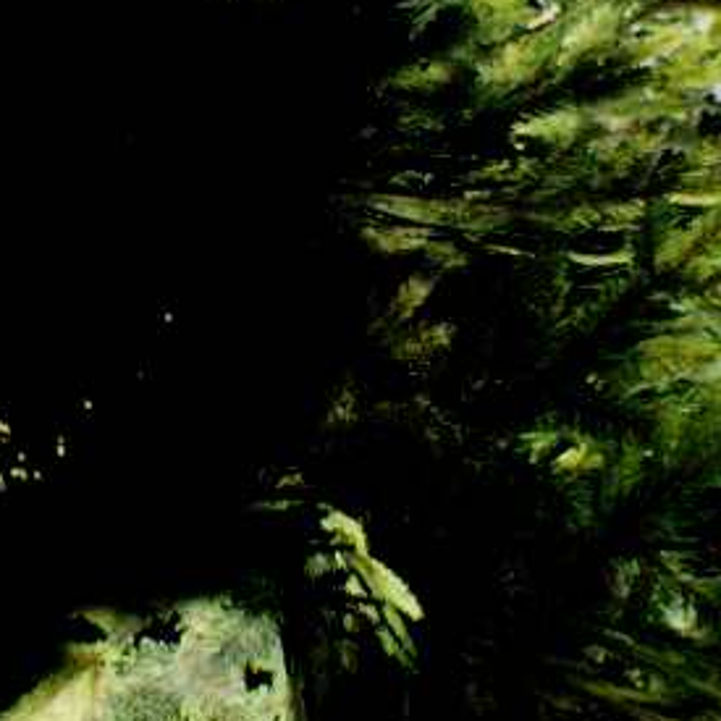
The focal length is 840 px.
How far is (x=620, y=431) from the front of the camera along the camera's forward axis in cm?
136

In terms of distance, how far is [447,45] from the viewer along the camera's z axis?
63.5 inches

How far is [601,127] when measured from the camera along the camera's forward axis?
2290mm

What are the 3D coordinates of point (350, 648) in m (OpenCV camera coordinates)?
(-0.05, 0.66, 2.05)

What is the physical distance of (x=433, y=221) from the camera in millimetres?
2601

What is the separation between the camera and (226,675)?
4.98 ft

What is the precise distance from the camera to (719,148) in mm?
2293

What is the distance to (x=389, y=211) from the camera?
2590 millimetres

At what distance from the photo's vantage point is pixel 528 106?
1.79 metres

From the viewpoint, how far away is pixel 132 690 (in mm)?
1452
